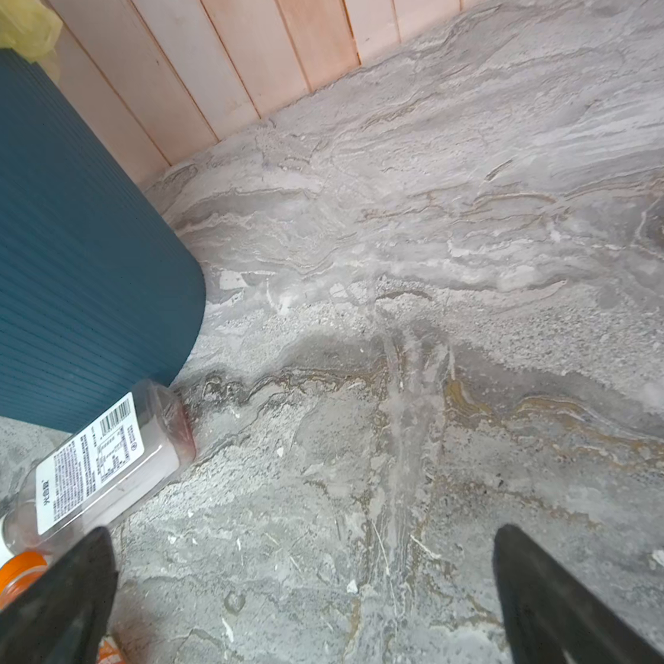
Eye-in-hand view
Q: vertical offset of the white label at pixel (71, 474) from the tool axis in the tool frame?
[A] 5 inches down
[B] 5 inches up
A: A
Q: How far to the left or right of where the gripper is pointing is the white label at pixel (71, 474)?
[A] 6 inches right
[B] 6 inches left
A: B
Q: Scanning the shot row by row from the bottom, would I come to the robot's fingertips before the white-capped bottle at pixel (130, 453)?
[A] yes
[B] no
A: A
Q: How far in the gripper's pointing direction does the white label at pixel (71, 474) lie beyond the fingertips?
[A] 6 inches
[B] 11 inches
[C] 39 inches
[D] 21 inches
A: A
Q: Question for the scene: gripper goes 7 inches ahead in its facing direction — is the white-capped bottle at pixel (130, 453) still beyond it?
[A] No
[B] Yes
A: A
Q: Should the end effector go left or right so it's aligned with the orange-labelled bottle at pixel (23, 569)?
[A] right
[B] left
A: B
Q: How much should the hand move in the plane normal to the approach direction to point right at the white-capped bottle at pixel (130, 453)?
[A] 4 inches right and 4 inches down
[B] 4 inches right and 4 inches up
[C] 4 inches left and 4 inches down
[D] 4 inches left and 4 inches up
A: C
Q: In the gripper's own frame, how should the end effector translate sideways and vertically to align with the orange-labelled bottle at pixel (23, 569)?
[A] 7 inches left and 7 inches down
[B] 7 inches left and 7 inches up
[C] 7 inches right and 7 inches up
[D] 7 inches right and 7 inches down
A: A
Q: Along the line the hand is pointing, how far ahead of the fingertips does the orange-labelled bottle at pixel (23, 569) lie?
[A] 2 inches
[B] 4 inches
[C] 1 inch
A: B
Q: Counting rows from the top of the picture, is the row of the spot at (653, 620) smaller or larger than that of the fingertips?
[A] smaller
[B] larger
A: B
